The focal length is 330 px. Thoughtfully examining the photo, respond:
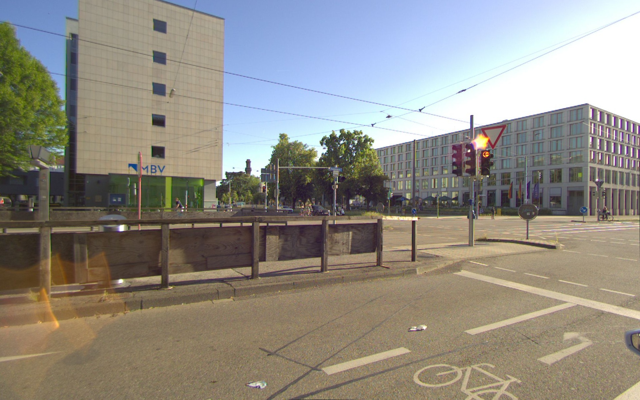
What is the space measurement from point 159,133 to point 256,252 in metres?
35.2

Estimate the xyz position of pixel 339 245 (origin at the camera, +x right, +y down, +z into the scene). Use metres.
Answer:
(0.35, 0.85, 6.76)

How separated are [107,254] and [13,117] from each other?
2620cm

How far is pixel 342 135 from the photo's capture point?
6469 centimetres

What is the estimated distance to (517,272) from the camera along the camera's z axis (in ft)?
23.6

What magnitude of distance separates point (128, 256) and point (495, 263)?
7.85 meters

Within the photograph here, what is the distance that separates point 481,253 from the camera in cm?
943

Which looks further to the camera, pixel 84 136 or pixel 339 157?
pixel 339 157

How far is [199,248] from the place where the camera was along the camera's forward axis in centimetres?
534

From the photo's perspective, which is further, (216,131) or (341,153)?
(341,153)

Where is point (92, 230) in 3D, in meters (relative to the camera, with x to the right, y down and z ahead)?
(-3.22, 0.38, 4.60)

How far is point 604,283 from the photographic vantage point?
640 cm

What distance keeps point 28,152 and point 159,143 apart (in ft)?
82.3

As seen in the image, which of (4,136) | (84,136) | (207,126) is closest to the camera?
(4,136)

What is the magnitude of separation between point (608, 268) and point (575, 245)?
13.9 feet

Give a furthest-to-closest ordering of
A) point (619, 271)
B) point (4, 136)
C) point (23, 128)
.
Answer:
point (23, 128), point (4, 136), point (619, 271)

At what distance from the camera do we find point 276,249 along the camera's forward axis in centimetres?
602

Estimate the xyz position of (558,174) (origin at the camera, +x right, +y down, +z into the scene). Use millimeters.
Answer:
(53109, -6059, 73839)

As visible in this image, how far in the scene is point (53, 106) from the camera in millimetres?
27399

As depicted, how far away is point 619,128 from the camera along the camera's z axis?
260 feet

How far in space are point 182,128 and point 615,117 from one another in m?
94.8

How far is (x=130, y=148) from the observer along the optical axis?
34436mm

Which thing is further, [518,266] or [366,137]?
[366,137]
